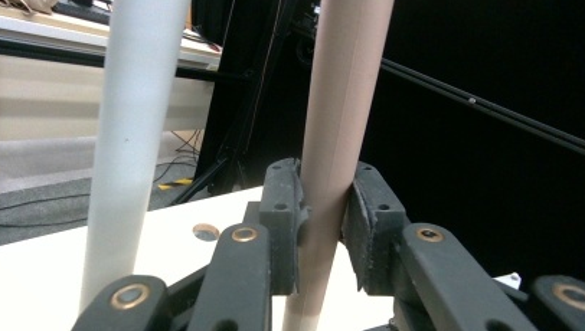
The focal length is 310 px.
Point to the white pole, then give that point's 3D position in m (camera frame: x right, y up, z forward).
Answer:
(131, 137), at (-0.048, 0.008, 0.092)

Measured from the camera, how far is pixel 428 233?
0.238ft

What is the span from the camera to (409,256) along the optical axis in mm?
68

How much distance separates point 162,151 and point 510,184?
1.74 meters

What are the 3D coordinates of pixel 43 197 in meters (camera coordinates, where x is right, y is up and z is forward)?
(-1.044, -0.136, 1.292)

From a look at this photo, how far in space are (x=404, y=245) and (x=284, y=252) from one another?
2.8 cm

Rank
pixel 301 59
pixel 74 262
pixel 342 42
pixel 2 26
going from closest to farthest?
1. pixel 342 42
2. pixel 74 262
3. pixel 2 26
4. pixel 301 59

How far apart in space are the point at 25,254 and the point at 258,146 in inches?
50.14

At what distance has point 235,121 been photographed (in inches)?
59.90

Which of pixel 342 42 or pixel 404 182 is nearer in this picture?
pixel 342 42

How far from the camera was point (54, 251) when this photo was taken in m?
0.40

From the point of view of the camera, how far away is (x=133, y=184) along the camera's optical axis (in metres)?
0.10

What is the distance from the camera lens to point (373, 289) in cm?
8.2

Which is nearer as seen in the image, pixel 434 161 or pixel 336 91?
pixel 336 91

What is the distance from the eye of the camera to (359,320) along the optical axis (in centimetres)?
50.1

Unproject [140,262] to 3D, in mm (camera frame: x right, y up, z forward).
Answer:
(-216, -138, 440)

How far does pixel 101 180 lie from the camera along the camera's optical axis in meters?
0.10

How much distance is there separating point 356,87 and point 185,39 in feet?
5.96
